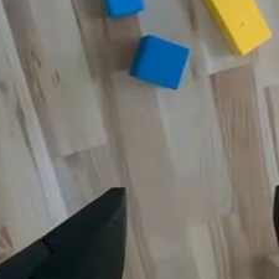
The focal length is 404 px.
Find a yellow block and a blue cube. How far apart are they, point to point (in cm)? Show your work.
Yellow block: at (236, 10), depth ≈ 29.6 cm
Blue cube: at (160, 61), depth ≈ 27.6 cm
Difference across the image ≈ 6.9 cm
Depth difference = 29.6 - 27.6 = 2.0 cm
Distance = √(difference across the image² + depth difference²) = √(6.9² + 2.0²) = 7.2 cm
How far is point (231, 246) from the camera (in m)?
0.345
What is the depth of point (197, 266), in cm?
34.0
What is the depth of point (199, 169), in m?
0.326
